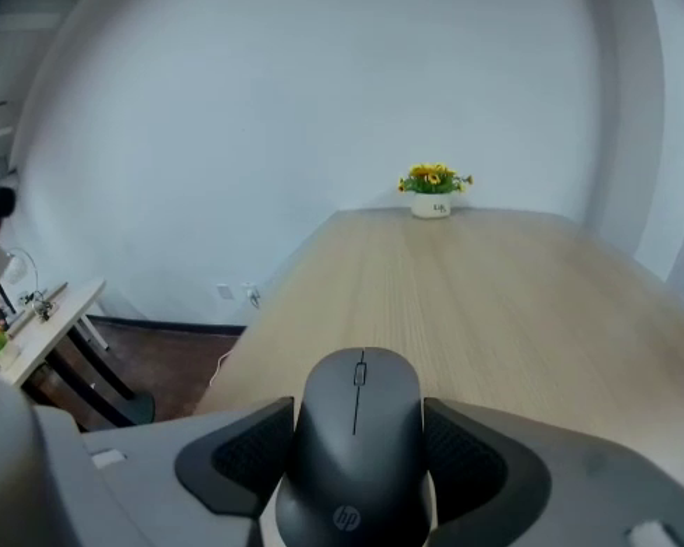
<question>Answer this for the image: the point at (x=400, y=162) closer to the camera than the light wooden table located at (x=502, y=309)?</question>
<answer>No.</answer>
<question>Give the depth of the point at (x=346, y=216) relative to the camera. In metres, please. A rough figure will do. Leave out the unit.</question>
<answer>0.77</answer>
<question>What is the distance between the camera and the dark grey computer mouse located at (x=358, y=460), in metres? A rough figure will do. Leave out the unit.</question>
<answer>0.06</answer>
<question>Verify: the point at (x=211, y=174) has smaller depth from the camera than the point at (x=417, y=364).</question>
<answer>No.</answer>
